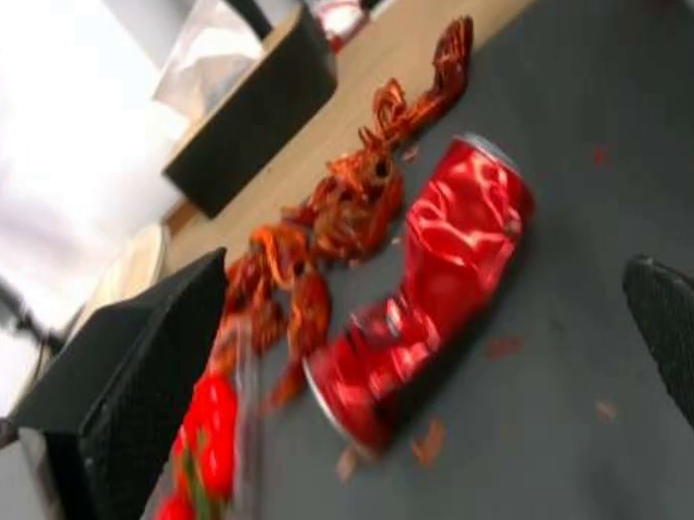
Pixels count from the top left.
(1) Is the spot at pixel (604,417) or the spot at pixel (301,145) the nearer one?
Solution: The spot at pixel (604,417)
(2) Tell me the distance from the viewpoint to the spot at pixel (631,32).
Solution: 27.5 cm
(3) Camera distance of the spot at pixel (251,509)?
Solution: 30.7 cm
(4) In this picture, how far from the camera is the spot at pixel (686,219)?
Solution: 20.1 cm
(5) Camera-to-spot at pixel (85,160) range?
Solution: 70.0 cm
